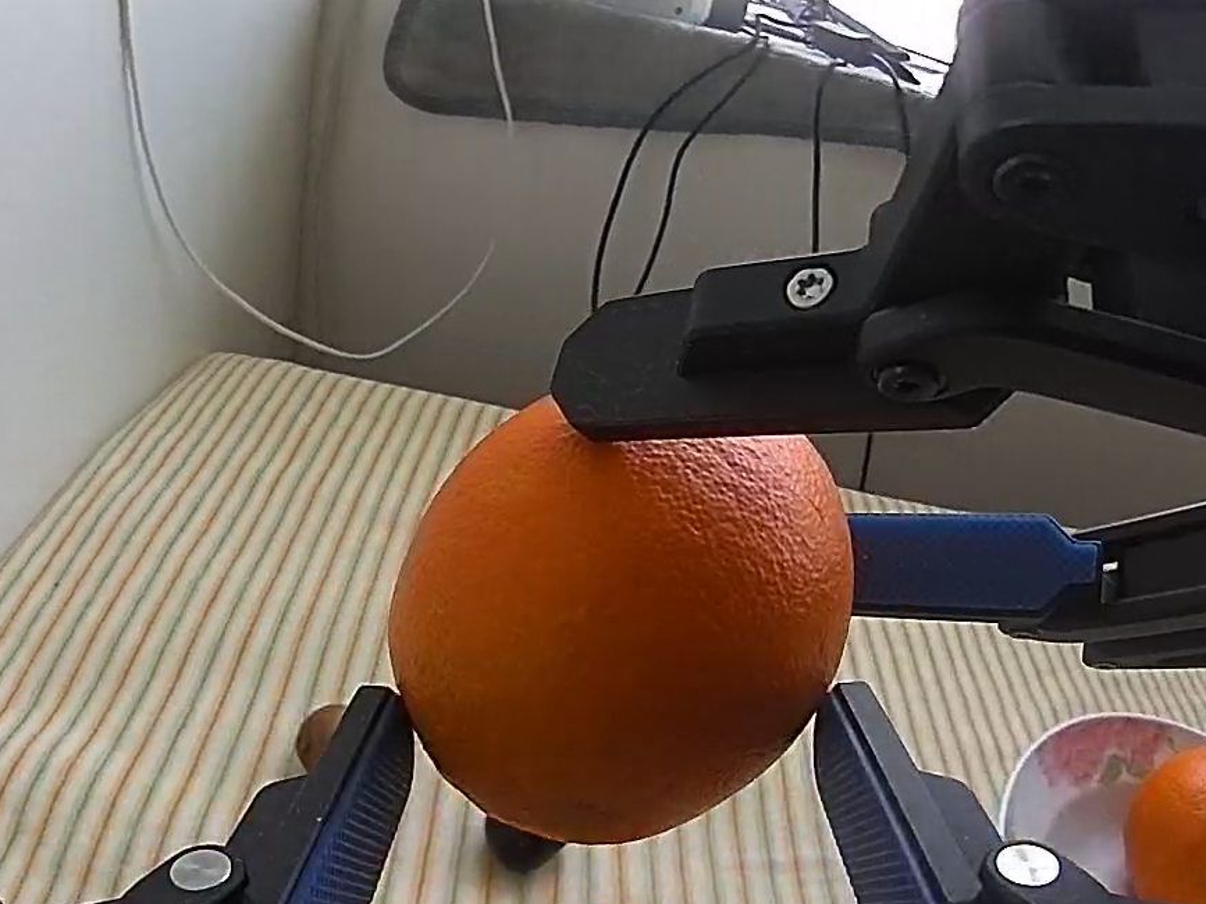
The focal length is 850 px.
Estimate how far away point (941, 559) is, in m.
0.132
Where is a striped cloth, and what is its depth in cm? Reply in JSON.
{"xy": [93, 719], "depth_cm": 22.2}
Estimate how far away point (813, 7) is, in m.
0.591
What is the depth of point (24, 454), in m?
0.269
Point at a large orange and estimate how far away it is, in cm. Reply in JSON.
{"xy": [619, 632], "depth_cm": 9.7}
